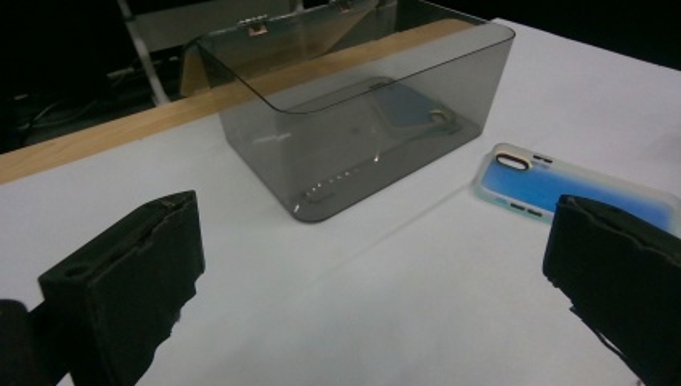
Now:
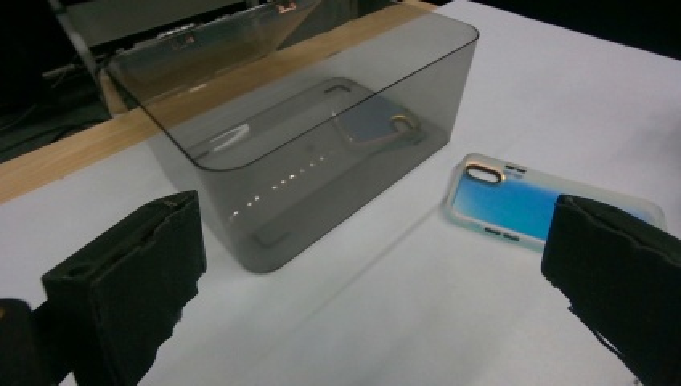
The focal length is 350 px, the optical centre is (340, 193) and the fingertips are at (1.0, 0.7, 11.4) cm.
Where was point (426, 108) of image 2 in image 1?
[461, 105]
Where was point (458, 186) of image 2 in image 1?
[488, 169]
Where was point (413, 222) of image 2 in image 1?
[445, 195]
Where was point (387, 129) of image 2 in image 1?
[425, 119]
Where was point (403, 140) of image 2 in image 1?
[440, 130]
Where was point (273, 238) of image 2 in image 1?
[320, 196]
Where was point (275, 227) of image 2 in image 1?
[322, 188]
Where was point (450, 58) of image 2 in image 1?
[486, 53]
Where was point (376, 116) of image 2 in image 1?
[415, 108]
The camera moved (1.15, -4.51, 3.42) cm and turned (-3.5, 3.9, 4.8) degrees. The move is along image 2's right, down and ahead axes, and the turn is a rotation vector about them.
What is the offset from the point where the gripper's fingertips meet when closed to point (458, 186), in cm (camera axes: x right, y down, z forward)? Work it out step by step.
In image 1: (488, 169)
Lens distortion: small
Without the rotation = (488, 169) rotated by (3.5, -3.9, -4.8) degrees = (458, 137)
Disparity in y = 137 - 186 = -49 px
Pixels from centre = 137 - 193 = -56 px
Depth = (focal length × move down - pixels from centre × move ahead) / disparity = (350 × (-4.51) - (-56) × 3.42) / (-49) = (-1578.5 - (-191.52)) / (-49) = -1386.98 / (-49) = 28.3 cm
Right of the camera = (x - centre x) × depth / focal length = (458 - 340) × 28.3 / 350 = 9.5 cm
Down from the camera = (y - centre y) × depth / focal length = (186 - 193) × 28.3 / 350 = -0.6 cm
Offset = (right, down, depth) - fingertips = (9.5, -0.6, 28.3) - (1.0, 0.7, 11.4) = (8.5, -1.3, 16.9) cm
Between the fingers? no
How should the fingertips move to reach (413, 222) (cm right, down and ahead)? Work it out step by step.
In image 1: (445, 195)
Lens distortion: small
Without the rotation = (445, 195) rotated by (3.5, -3.9, -4.8) degrees = (419, 166)
Disparity in y = 166 - 222 = -56 px
Pixels from centre = 166 - 193 = -27 px
Depth = (focal length × move down - pixels from centre × move ahead) / disparity = (350 × (-4.51) - (-27) × 3.42) / (-56) = (-1578.5 - (-92.34)) / (-56) = -1486.16 / (-56) = 26.5 cm
Right of the camera = (x - centre x) × depth / focal length = (413 - 340) × 26.5 / 350 = 5.5 cm
Down from the camera = (y - centre y) × depth / focal length = (222 - 193) × 26.5 / 350 = 2.2 cm
Offset = (right, down, depth) - fingertips = (5.5, 2.2, 26.5) - (1.0, 0.7, 11.4) = (4.5, 1.5, 15.1) cm
Between the fingers? no
